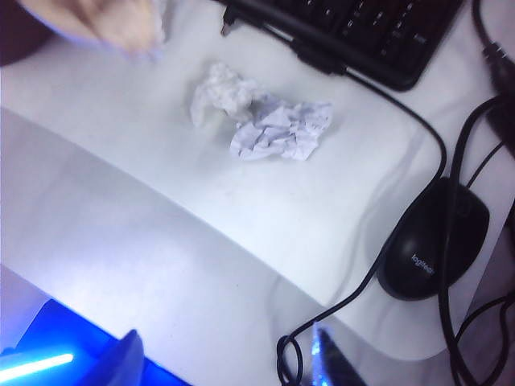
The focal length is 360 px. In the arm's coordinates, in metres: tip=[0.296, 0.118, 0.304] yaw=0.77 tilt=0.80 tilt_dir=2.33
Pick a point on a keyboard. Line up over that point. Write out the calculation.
Keyboard: at (387, 39)
Where the gripper would land: (253, 299)
Offset right in the picture: about 0.117 m
Offset up in the picture: about 0.228 m
Picture right, in the arm's axes = (cos(yaw), sin(yaw)) = (cos(0.77), sin(0.77)) = (0.718, 0.696)
Picture up, in the arm's axes = (-sin(yaw), cos(yaw)) = (-0.696, 0.718)
Move = offset right * picture right + offset up * picture up = 0.117 * (0.718, 0.696) + 0.228 * (-0.696, 0.718) = (-0.075, 0.245) m
Target = tip + move = (0.296, 0.118) + (-0.075, 0.245) = (0.221, 0.363) m
Length of the move = sqrt((-0.075)^2 + 0.245^2) = 0.256 m
Lined up already (within 0.02 m)? 0.256 >= 0.02, so no
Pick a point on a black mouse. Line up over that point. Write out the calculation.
Black mouse: at (410, 255)
Where the gripper would land: (253, 299)
Offset right in the picture: about 0.123 m
Offset up in the picture: about 0.038 m
Picture right, in the arm's axes = (cos(yaw), sin(yaw)) = (cos(0.77), sin(0.77)) = (0.718, 0.696)
Picture up, in the arm's axes = (-sin(yaw), cos(yaw)) = (-0.696, 0.718)
Move = offset right * picture right + offset up * picture up = 0.123 * (0.718, 0.696) + 0.038 * (-0.696, 0.718) = (0.062, 0.113) m
Target = tip + move = (0.296, 0.118) + (0.062, 0.113) = (0.358, 0.231) m
Length of the move = sqrt(0.062^2 + 0.113^2) = 0.129 m
Lined up already (within 0.02 m)? 0.129 >= 0.02, so no
